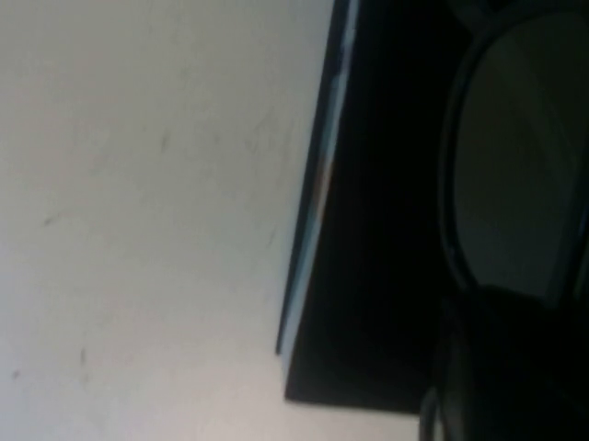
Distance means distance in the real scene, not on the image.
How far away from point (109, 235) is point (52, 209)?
20 mm

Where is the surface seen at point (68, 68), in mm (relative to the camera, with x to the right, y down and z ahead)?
(-73, -54, 183)

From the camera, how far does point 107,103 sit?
0.611 ft

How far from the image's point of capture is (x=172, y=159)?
0.19 meters

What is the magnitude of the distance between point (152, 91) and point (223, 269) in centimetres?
6.5

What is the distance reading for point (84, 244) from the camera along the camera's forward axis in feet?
0.64

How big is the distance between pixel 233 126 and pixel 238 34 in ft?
0.10

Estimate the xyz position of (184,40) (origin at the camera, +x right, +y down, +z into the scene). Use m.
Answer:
(-0.035, -0.063, 0.184)

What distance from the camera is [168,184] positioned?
0.630 feet

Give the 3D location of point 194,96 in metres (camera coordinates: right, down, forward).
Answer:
(-0.033, -0.046, 0.188)

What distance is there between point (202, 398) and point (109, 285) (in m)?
0.05

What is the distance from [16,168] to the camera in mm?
188

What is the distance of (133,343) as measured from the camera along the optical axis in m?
0.20

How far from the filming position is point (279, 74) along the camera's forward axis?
0.618ft

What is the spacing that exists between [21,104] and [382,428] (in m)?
0.17

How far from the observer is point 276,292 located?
0.20 meters

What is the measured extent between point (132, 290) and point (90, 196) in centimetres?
3.6

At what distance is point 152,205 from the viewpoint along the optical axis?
7.60 inches
